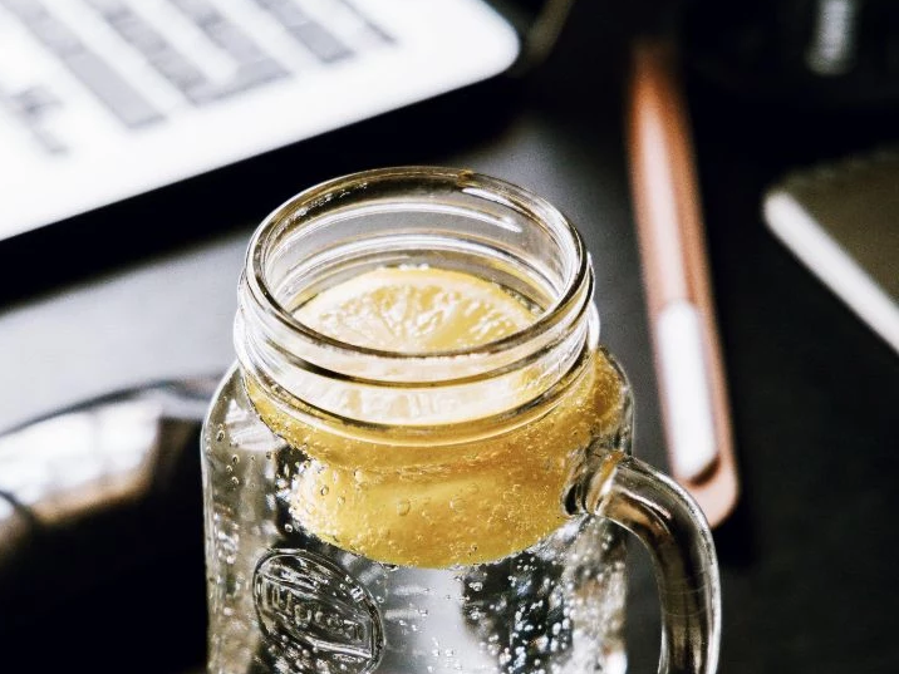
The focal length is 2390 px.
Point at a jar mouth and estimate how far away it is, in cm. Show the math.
Position in the image: (407, 241)
Edge pixels: (241, 299), (590, 286)
Size in the image = √((590 − 241)² + (299 − 286)²) = 349 px
True size ≈ 7.0 cm
Distance = focal length × true size ÷ size in the image = 2390 × 7.0 ÷ 349 = 47.9 cm
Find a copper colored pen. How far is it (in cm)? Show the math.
Position in the image: (678, 284)
Edge pixels: (647, 40), (710, 524)
Size in the image = √((710 − 647)² + (524 − 40)²) = 488 px
True size ≈ 13.2 cm
Distance = focal length × true size ÷ size in the image = 2390 × 13.2 ÷ 488 = 64.6 cm
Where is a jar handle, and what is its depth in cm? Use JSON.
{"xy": [677, 598], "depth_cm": 48.1}
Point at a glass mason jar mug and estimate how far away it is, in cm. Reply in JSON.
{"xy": [432, 511], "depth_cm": 46.1}
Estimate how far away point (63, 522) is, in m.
0.537
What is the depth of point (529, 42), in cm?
73.1
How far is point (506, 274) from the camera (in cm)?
50.4
